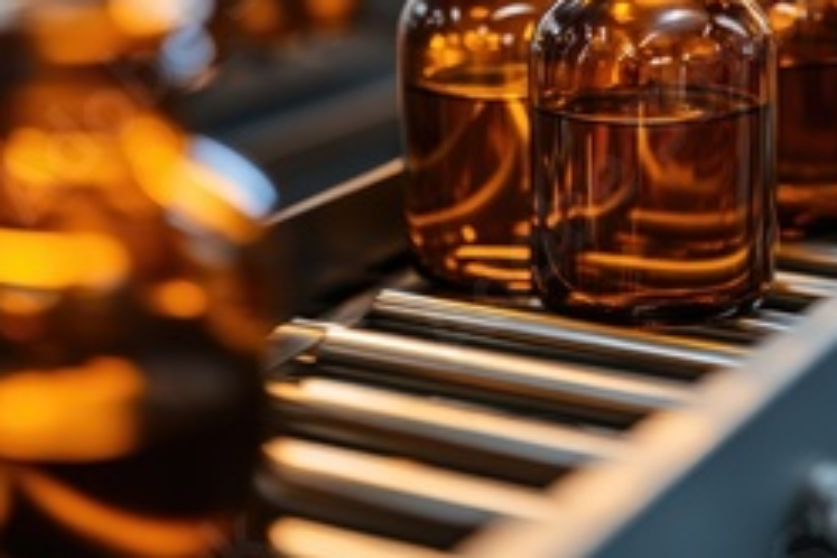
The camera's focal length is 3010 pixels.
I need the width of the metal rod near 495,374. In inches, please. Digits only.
0.4
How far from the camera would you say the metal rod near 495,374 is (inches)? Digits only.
25.2
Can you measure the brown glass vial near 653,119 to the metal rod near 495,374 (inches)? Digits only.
2.6
